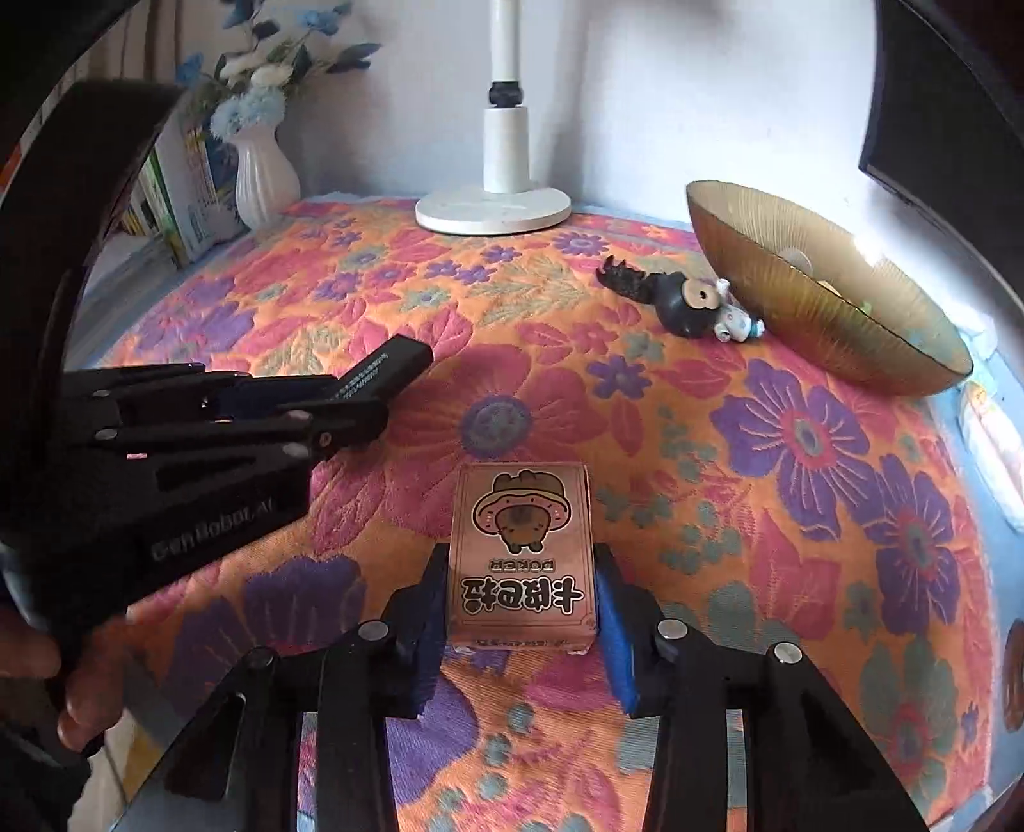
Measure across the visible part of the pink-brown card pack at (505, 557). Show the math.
True size ≈ 3.9 cm
Edges: (449, 557), (592, 557)
Size in pixels = 592 - 449 = 143 px
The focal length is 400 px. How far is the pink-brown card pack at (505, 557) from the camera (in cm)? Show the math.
Distance = focal length * true size / size in pixels = 400 * 3.9 / 143 = 10.9 cm
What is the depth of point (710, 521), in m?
0.139
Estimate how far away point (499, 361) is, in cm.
19.6
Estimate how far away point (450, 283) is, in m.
0.247
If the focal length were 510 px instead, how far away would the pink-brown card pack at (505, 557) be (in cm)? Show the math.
Distance = focal length * true size / size in pixels = 510 * 3.9 / 143 = 13.9 cm
